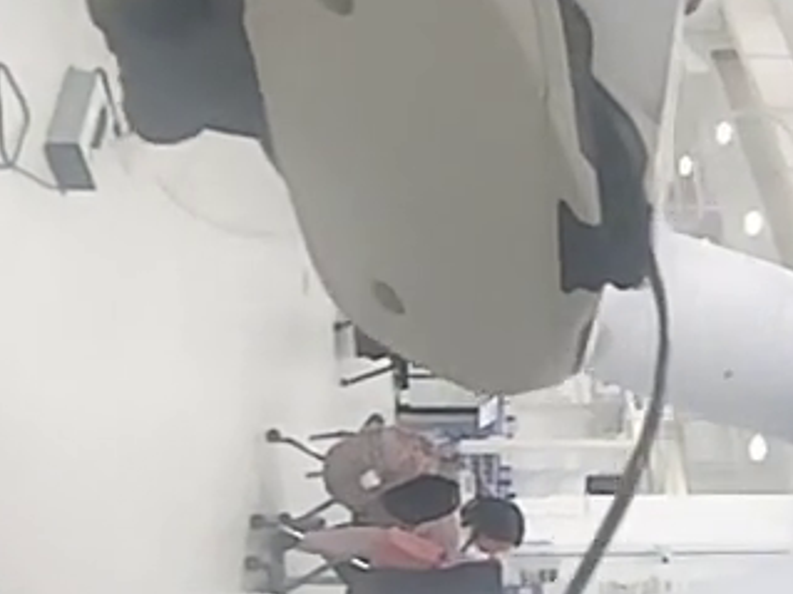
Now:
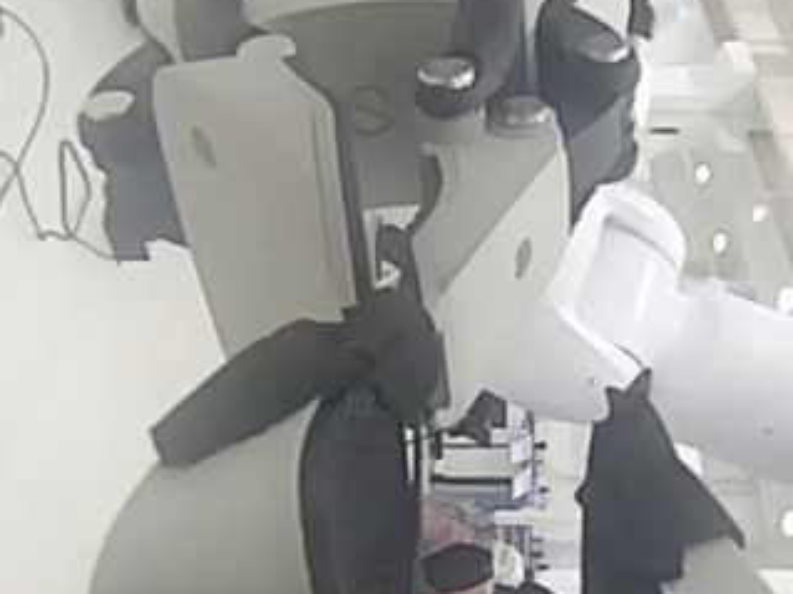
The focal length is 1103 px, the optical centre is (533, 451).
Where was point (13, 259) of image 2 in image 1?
out of view
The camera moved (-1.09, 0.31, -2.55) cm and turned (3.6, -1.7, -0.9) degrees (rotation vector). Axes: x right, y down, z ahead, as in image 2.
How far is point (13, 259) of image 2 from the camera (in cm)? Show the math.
Match in image 1: out of view, so can't triangulate
Depth by eye ≈ 200.7 cm
